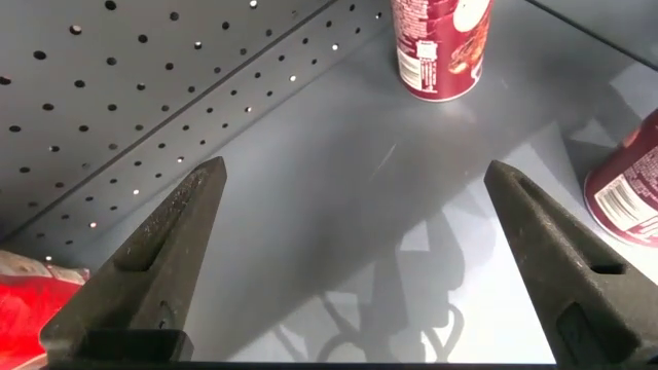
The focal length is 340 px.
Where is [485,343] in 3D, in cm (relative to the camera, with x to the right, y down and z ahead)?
(9.1, 9.1, 20.1)

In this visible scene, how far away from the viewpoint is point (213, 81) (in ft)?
0.860

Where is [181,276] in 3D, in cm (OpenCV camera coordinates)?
(-4.0, 2.3, 8.9)

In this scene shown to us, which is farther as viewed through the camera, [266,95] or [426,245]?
[266,95]

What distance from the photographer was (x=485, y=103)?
0.873ft

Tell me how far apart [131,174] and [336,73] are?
0.198 m

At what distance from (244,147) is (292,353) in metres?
0.175

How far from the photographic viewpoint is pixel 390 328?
0.709ft

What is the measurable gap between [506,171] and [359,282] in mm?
142

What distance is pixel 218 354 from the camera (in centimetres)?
23.5

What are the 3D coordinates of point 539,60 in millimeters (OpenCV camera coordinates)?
(167, -105, 272)

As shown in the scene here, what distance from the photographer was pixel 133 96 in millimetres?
236

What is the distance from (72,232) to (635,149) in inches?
15.65

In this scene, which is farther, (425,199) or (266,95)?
(266,95)

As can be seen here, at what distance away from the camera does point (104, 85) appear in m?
0.220

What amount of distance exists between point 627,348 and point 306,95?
284mm

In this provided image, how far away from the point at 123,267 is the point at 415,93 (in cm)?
25.1

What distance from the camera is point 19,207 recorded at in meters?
0.247

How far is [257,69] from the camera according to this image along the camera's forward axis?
0.904 feet

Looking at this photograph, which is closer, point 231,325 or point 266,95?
point 231,325

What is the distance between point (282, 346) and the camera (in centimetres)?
22.7
